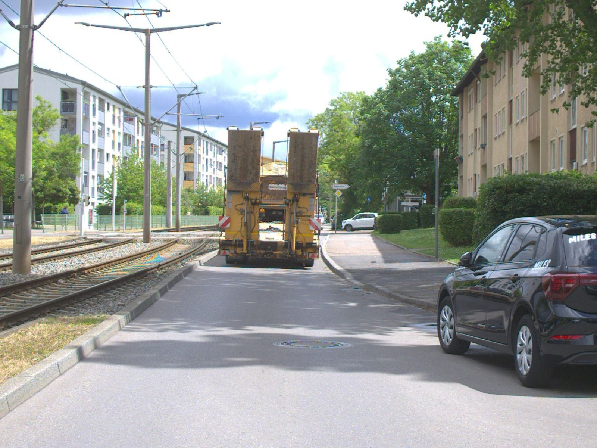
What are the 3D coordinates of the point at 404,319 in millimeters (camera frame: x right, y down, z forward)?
(1506, 1341, 18190)

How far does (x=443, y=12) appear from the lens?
82.5ft

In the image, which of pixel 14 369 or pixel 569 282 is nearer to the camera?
pixel 569 282

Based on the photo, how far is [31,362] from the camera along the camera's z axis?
1167 centimetres

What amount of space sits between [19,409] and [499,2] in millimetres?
13854

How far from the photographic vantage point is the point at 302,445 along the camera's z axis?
26.8 feet

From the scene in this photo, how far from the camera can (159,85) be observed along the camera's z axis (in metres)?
58.4

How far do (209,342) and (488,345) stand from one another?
10.7ft

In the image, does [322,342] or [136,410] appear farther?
[322,342]

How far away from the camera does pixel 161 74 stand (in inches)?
2299

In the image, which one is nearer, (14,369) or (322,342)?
(14,369)

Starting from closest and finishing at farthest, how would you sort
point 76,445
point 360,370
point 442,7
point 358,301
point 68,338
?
point 76,445
point 360,370
point 68,338
point 358,301
point 442,7

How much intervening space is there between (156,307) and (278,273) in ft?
37.1

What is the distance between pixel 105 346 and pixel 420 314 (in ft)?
22.9

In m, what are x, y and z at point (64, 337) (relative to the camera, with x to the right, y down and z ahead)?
(-2.52, 1.22, 13.76)

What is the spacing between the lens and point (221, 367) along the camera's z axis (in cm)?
1211

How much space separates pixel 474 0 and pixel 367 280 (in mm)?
7111

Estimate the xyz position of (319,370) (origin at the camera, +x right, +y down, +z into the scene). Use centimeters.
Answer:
(20, 136, 1192)

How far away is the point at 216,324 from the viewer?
16628mm

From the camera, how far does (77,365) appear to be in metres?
11.6

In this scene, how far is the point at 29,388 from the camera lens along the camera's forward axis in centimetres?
978

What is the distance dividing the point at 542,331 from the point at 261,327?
632cm

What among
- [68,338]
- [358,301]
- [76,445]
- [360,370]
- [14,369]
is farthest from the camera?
[358,301]
